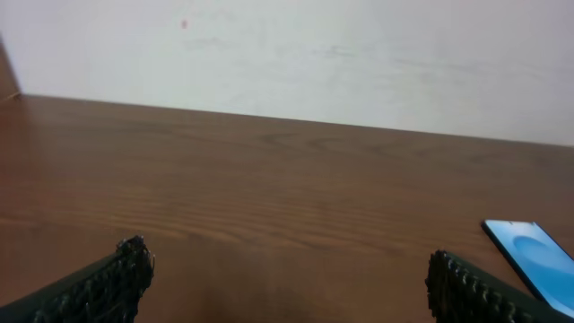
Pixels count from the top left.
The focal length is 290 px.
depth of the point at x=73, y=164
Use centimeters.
40.4 cm
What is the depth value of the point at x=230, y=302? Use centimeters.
25.3 cm
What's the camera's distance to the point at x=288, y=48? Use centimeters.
54.8 cm
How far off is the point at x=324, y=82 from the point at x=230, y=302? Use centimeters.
44.8 cm
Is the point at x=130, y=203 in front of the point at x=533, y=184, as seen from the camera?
yes
